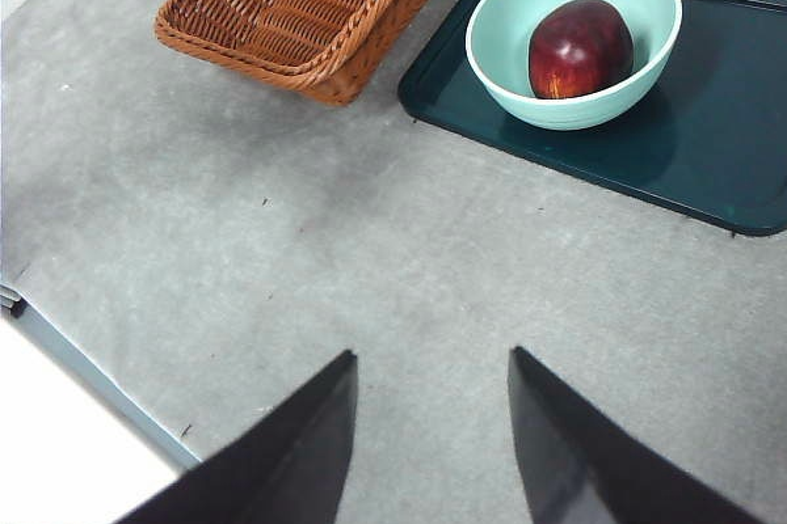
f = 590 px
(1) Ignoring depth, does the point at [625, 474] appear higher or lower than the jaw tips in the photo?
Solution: lower
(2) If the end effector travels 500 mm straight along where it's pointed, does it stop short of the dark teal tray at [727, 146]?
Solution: no
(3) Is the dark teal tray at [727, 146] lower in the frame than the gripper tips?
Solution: no
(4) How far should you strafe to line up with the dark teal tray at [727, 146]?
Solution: right 167 mm
